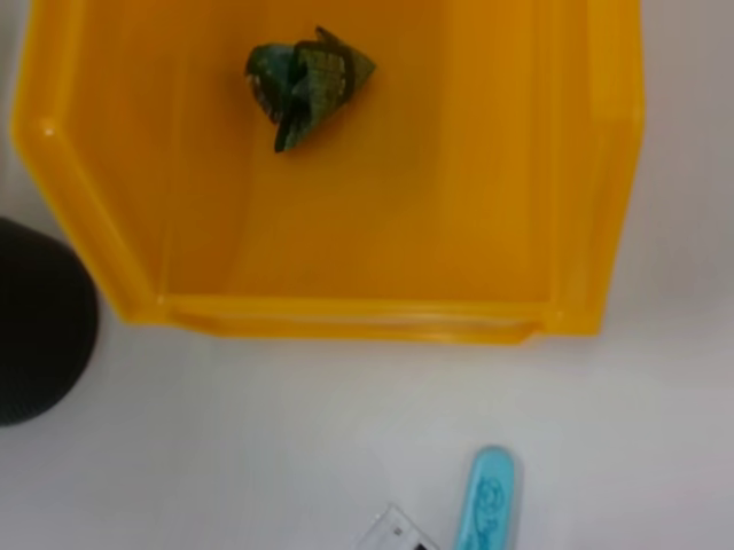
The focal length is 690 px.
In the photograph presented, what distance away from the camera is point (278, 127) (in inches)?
10.31

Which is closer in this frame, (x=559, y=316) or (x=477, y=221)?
(x=559, y=316)

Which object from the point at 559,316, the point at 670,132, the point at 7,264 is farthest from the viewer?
the point at 670,132

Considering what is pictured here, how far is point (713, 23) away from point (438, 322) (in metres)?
0.163

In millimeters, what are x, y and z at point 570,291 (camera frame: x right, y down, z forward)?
(52, 4, 186)

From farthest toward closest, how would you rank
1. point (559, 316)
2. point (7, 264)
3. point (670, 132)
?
point (670, 132) > point (7, 264) > point (559, 316)

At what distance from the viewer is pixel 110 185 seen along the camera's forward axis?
0.594 ft

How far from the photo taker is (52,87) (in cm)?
16.4

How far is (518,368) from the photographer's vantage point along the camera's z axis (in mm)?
246

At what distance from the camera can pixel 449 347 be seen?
251 millimetres

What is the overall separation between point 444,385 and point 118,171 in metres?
0.131

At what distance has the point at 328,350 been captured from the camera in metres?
0.258

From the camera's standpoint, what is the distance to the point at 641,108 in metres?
0.148

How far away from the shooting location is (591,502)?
232 mm

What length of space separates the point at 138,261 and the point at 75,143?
40mm

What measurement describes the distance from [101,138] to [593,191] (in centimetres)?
12.2

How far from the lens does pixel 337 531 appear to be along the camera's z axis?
0.798ft

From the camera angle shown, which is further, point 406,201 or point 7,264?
point 406,201

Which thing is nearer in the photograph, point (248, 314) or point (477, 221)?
point (248, 314)

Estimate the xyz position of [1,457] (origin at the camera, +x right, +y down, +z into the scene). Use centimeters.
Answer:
(-14.4, 7.0, 27.0)

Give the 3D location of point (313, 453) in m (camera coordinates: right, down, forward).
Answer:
(-0.022, 0.064, 0.251)

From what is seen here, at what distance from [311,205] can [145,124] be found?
0.082 metres

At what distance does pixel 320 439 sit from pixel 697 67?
19.5 cm
